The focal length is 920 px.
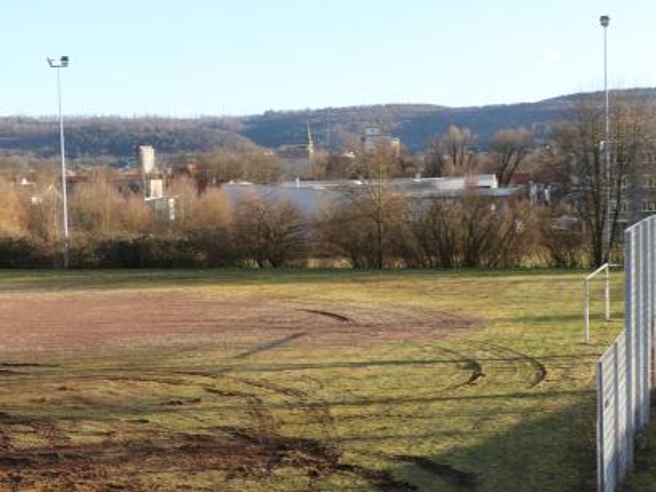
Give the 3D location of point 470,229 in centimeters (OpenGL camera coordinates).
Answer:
(630, 71, -4093)

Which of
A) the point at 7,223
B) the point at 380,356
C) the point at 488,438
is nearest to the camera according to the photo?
the point at 488,438

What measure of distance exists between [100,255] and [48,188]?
16.2 m

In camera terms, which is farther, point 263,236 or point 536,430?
point 263,236

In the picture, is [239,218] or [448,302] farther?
[239,218]

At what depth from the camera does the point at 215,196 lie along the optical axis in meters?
49.1

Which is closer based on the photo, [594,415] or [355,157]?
[594,415]

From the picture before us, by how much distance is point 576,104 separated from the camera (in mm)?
39101

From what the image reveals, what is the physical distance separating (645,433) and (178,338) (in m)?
11.7

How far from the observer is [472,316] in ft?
75.7

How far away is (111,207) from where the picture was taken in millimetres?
51539

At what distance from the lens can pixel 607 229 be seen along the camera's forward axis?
3799 centimetres

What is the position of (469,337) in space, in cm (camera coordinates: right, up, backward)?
(297, -193, -1948)

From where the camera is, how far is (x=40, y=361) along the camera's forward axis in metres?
17.9

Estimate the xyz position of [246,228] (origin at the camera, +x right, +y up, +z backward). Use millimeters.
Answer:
(-3916, 843, -43630)

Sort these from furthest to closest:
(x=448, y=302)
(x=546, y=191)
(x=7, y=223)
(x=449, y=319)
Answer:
(x=7, y=223)
(x=546, y=191)
(x=448, y=302)
(x=449, y=319)

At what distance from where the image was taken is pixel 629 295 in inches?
371

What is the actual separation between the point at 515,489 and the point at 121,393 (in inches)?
287

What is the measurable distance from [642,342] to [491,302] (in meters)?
15.3

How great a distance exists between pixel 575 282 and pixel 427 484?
22258mm

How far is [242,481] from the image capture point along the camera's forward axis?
31.7 ft

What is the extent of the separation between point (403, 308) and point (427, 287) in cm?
607

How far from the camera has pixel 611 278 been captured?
1255 inches
